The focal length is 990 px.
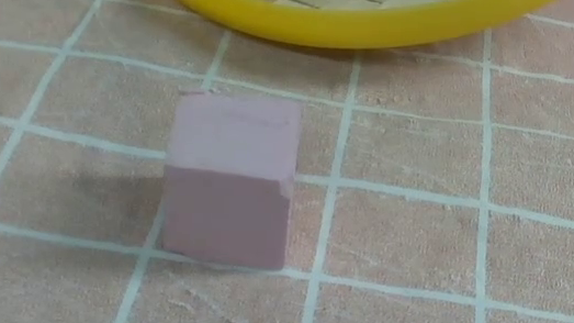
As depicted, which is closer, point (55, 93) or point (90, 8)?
point (55, 93)

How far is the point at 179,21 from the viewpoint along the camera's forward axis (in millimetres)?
377

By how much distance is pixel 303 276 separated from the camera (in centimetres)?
28.9

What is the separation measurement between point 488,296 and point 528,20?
5.99 inches

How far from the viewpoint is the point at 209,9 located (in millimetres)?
371

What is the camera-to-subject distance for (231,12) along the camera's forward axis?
0.364m

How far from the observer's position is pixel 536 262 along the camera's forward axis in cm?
29.8

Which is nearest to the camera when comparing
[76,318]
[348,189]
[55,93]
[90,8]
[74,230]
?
[76,318]

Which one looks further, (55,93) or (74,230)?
(55,93)

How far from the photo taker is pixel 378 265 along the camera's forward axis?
293mm

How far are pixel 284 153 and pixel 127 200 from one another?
0.058 m

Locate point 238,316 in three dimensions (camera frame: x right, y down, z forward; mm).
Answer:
(-13, 43, 276)

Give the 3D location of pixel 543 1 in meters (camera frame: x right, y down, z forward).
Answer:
(0.089, -0.056, 0.341)

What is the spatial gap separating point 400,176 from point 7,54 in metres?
0.140

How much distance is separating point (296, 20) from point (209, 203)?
0.100 m

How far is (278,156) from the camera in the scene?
273mm

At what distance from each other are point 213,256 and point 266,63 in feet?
0.315

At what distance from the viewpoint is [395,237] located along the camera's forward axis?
0.302m

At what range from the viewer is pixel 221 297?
281 millimetres

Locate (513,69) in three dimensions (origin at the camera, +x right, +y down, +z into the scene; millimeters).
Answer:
(85, -35, 371)

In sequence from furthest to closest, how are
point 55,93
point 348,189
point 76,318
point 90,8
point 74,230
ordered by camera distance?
1. point 90,8
2. point 55,93
3. point 348,189
4. point 74,230
5. point 76,318

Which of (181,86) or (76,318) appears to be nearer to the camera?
(76,318)

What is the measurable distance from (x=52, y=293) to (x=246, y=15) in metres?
0.130
